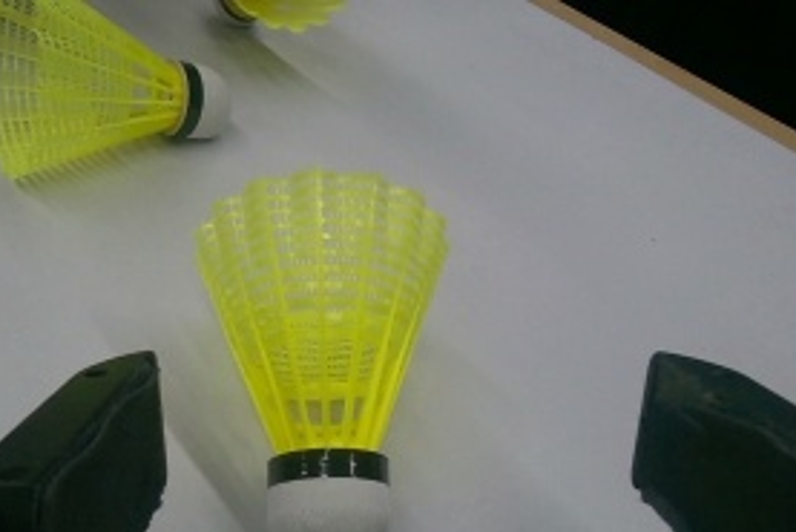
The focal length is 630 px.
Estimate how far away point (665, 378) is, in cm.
8.8
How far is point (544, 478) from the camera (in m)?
0.167
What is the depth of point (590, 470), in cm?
17.2
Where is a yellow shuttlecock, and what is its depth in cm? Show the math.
Position in the image: (320, 248)
Opposite edges: (303, 174), (387, 491)
Apparent span = sqrt((387 - 303)**2 + (491 - 174)**2) = 328 px
Actual span ~ 7.0 cm
Depth = focal length * actual span / apparent span = 630 * 7.0 / 328 = 13.4 cm
